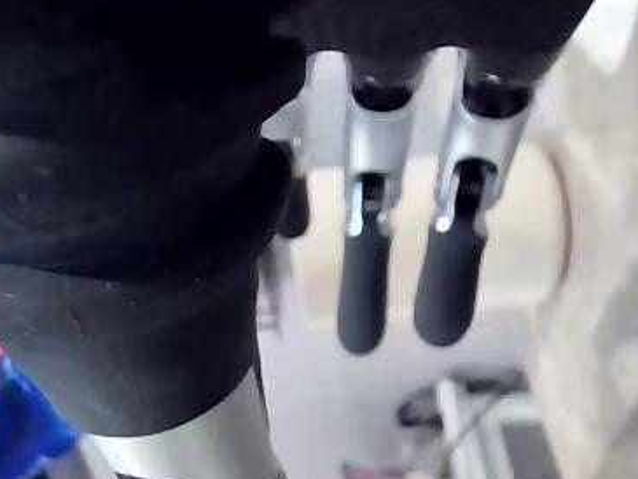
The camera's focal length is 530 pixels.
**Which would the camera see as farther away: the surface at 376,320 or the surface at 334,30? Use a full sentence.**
Depth comparison of the surface at 376,320 and the surface at 334,30: the farther is the surface at 376,320.

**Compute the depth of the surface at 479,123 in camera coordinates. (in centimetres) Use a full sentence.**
The distance between the camera and the surface at 479,123 comes out to 10.6 cm.

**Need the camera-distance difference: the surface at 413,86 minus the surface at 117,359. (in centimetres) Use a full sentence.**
In this image, the surface at 413,86 is behind the surface at 117,359 by roughly 4.0 cm.

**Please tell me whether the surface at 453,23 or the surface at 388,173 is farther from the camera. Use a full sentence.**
Checking the surface at 453,23 against the surface at 388,173, the farther from the camera turns out to be the surface at 388,173.

